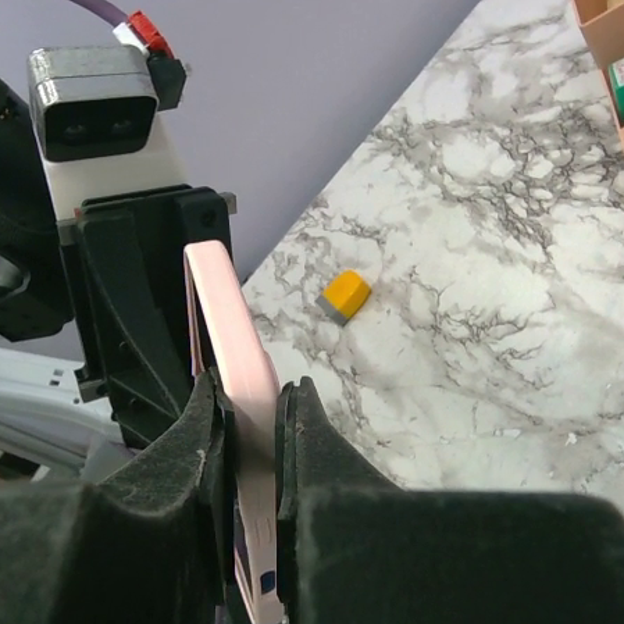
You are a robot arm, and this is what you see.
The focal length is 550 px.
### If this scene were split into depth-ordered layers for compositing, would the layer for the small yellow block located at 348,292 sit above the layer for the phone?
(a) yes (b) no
b

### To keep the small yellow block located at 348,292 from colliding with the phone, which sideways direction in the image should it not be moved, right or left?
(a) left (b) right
a

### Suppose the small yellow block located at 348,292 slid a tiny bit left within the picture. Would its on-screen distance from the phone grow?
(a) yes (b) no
b

